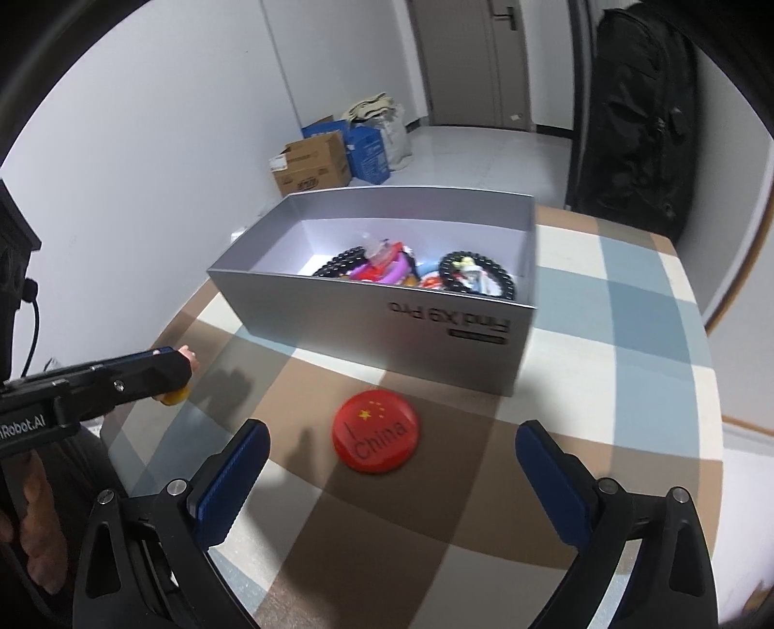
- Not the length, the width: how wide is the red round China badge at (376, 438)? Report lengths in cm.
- 4.2 centimeters
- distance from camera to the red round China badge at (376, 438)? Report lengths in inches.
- 5.2 inches
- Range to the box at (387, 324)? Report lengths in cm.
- 12.9 centimeters
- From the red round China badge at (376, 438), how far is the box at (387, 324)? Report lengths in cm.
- 5.2 centimeters
